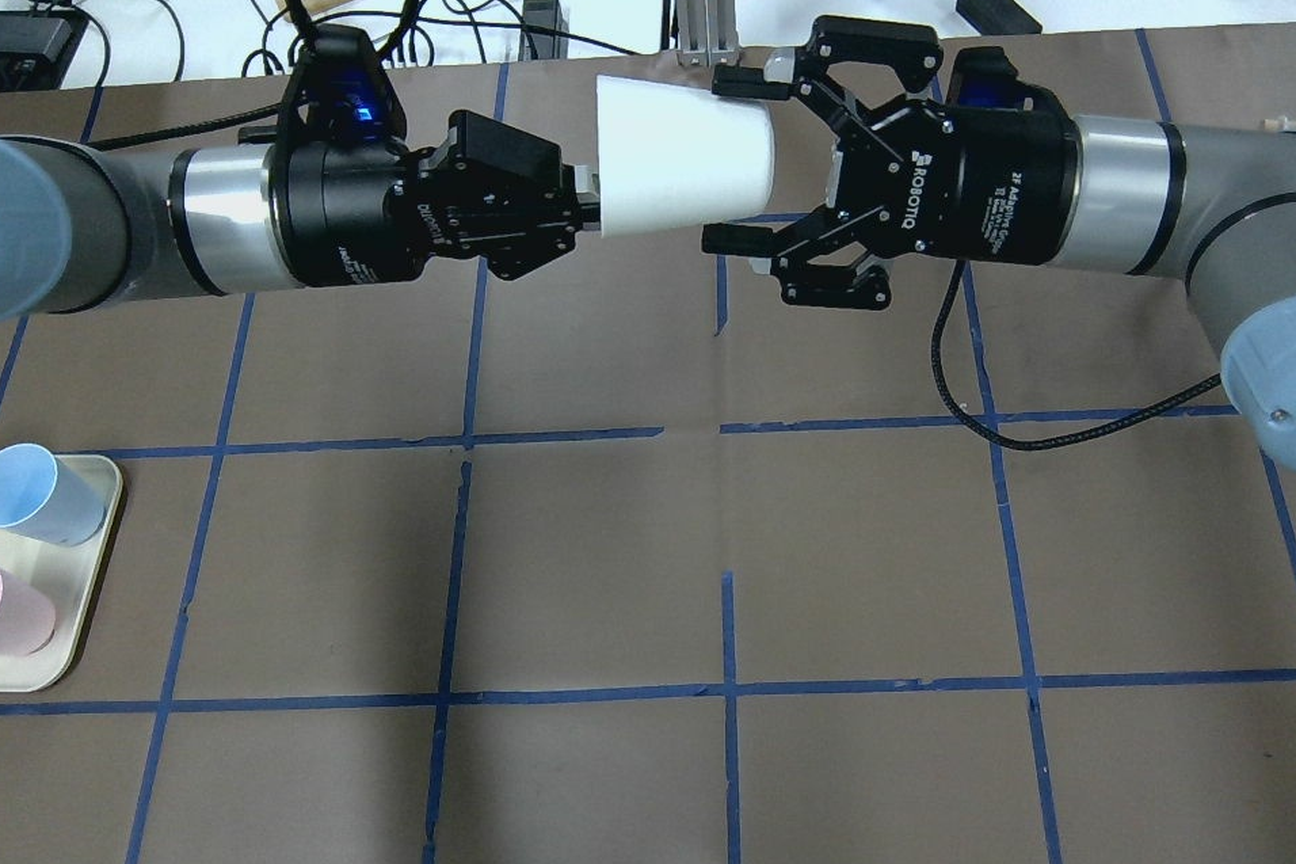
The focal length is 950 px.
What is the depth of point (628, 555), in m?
0.839
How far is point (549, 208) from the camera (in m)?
0.491
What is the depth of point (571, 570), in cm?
83.5
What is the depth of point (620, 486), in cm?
86.7
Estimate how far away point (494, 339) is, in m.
0.941
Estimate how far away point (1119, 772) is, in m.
0.744
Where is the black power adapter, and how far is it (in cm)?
(980, 2), 116.8 cm
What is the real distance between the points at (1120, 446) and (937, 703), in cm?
29.3
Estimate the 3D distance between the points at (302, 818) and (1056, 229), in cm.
70.8
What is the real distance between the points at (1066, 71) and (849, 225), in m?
0.714
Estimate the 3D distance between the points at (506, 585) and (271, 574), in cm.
21.5
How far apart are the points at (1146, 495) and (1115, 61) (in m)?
0.513
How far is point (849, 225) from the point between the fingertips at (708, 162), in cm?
7.9
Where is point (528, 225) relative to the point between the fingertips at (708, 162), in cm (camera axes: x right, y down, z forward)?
-9.7, 2.6, 2.6
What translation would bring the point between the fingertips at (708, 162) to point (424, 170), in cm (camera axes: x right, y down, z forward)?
-14.0, 0.8, -1.4
